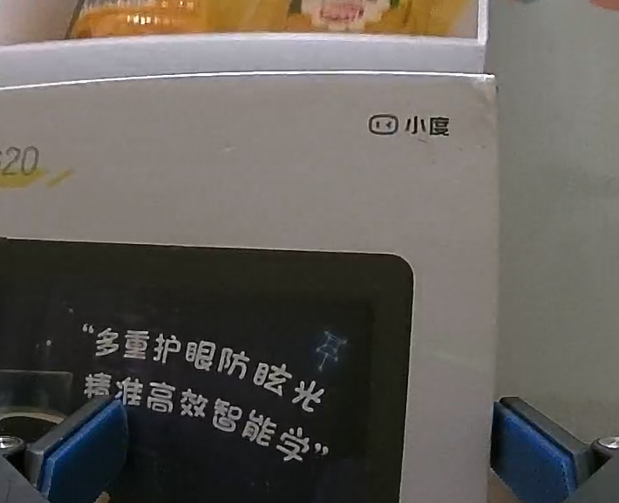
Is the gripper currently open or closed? It is open.
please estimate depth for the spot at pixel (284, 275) From the viewpoint of this photo, the spot at pixel (284, 275) is 13.8 centimetres away.
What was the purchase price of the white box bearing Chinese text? The photo cannot show its price.
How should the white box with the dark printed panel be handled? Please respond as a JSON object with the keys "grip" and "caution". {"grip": "Hold the box by its sides with firm but moderate pressure.", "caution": "Keep the box level, and clear away the items above it before lifting so that they do not fall."}
